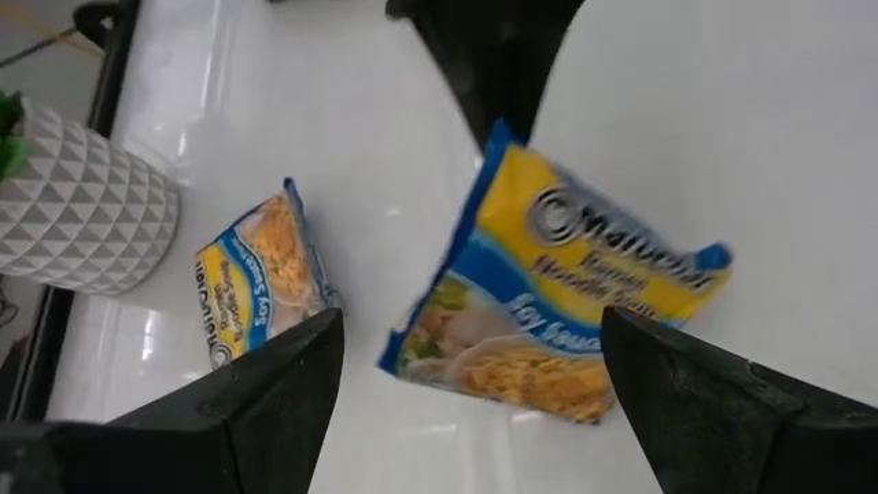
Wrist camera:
Compared with the patterned white pot at pixel (x=89, y=205), is the blue-and-yellow noodle packet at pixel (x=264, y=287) on the right or the left in the picture? right
Someone wants to drag the blue-and-yellow noodle packet to the green plant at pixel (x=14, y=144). Do they drag it right or left in the picture? left
Moving the blue-and-yellow noodle packet toward the green plant: up or down, as seen in the picture? up
